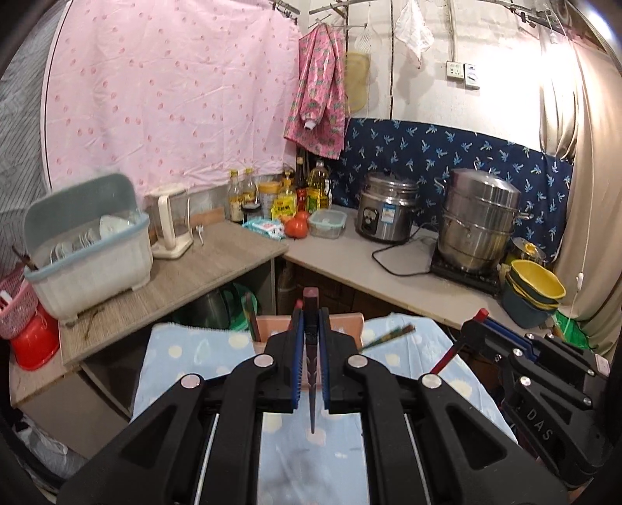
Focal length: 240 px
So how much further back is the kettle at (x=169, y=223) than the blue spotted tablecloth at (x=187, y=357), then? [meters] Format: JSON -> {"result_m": 0.225}
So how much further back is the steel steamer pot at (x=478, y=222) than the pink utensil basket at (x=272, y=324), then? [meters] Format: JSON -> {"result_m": 0.199}
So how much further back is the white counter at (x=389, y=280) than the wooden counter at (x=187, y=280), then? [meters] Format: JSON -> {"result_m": 0.111}
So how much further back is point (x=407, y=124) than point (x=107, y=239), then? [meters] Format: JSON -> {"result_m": 0.530}
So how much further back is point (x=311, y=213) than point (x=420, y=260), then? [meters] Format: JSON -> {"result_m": 0.283}
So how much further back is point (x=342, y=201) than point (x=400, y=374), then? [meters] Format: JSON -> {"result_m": 0.952}
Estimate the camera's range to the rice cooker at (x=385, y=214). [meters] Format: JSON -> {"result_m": 0.894}
